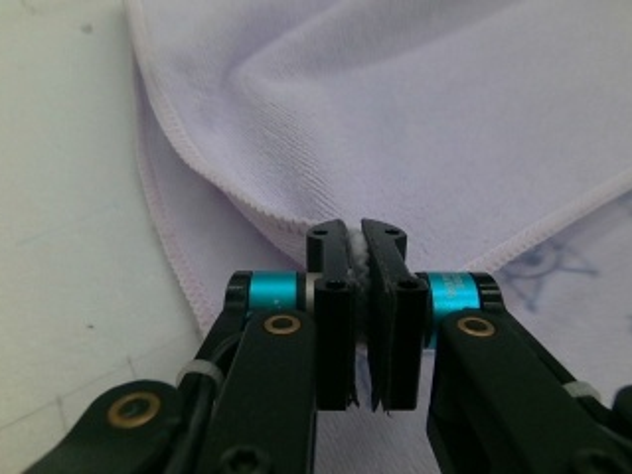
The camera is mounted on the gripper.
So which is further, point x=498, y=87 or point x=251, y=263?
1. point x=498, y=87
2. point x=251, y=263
1

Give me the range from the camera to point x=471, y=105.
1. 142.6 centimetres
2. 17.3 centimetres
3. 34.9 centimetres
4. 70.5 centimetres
2

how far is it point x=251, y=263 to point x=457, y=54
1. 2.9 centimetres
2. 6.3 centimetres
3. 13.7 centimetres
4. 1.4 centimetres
3

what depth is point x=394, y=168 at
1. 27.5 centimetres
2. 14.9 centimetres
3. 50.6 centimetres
2

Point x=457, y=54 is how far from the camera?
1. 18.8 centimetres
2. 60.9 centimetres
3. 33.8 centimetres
1

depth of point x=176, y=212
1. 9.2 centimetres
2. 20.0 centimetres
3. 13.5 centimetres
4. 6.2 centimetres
3

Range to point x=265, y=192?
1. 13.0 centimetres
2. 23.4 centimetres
1

